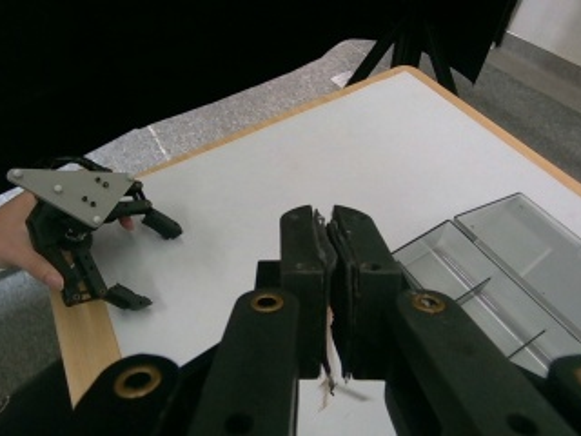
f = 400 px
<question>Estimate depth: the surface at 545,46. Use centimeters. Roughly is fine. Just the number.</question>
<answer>165</answer>
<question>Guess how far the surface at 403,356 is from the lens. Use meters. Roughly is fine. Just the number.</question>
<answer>0.07</answer>
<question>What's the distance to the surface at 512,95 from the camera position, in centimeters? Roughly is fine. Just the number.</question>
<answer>161</answer>
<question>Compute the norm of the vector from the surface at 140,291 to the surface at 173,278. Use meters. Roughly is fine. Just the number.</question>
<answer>0.03</answer>
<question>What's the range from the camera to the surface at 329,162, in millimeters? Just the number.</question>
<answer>496</answer>
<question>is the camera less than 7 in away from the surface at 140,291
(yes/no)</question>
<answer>no</answer>
